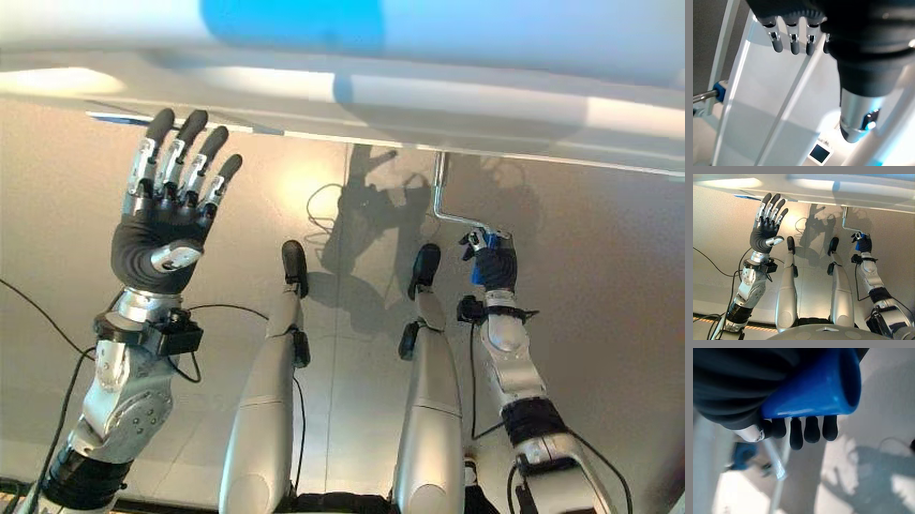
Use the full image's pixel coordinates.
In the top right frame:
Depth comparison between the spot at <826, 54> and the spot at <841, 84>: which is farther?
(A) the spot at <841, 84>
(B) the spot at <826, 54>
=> (B) the spot at <826, 54>
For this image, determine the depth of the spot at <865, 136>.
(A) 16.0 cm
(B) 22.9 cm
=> (A) 16.0 cm
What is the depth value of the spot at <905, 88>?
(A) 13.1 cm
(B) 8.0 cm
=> (A) 13.1 cm
